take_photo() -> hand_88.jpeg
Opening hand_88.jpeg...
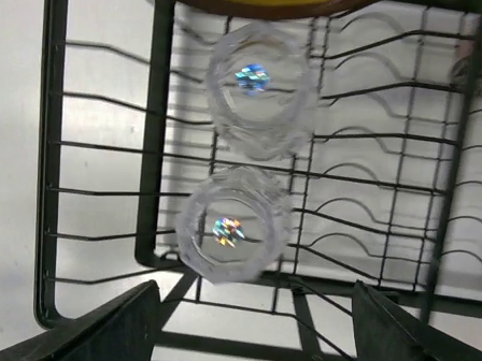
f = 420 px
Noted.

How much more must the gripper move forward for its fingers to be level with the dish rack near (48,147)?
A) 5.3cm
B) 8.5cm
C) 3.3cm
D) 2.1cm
B)
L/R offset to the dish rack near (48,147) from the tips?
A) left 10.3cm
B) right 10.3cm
A)
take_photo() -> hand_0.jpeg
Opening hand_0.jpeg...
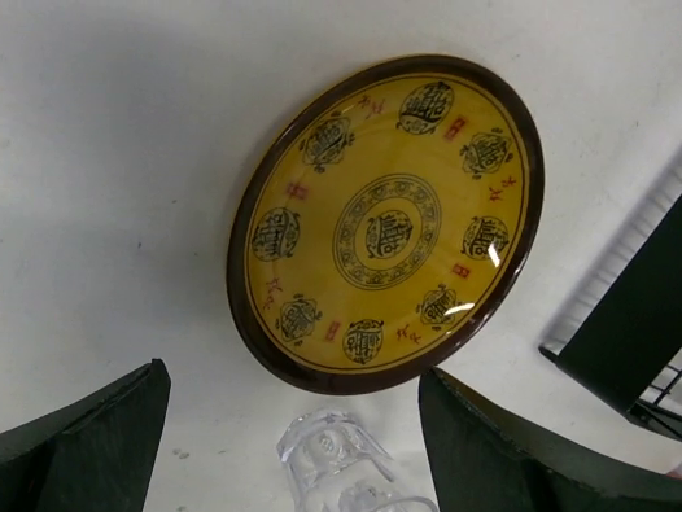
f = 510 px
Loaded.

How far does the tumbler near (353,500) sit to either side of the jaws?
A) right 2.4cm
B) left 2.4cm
A)
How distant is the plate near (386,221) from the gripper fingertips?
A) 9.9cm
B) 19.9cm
A)
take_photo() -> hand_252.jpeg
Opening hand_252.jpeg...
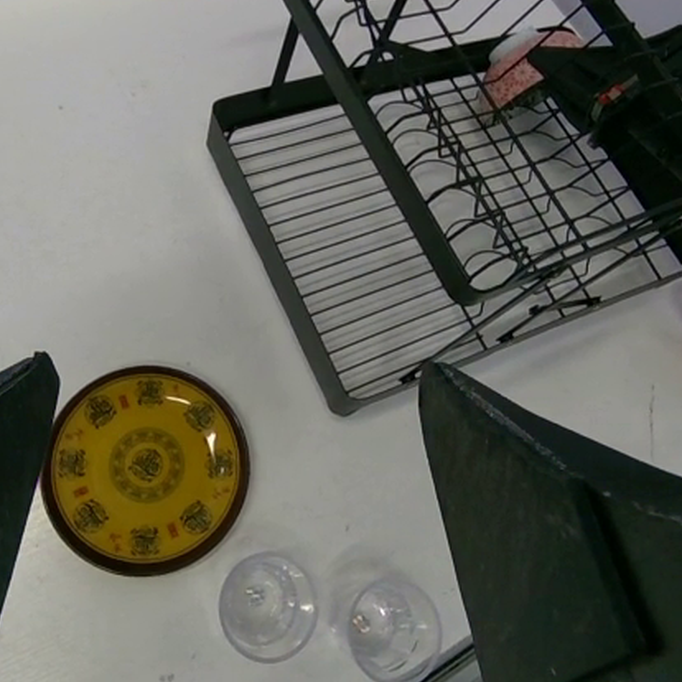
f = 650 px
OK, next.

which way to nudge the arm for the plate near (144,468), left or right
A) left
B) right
A)
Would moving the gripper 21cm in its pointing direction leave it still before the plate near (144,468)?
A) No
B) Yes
A)
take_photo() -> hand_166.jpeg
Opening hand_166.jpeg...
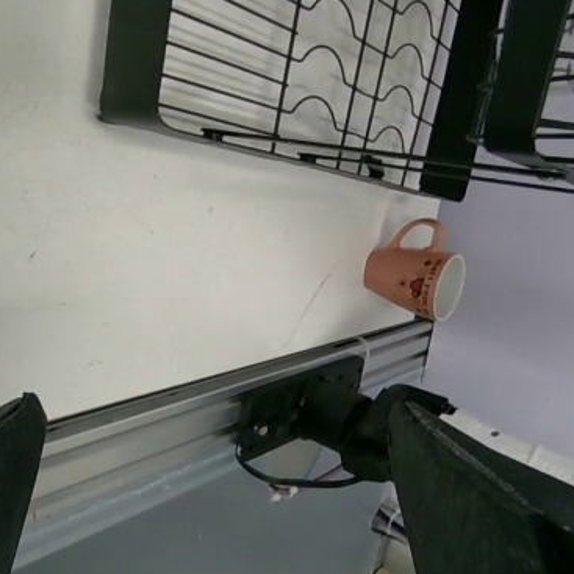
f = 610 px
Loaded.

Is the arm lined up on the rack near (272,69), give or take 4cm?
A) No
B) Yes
A)
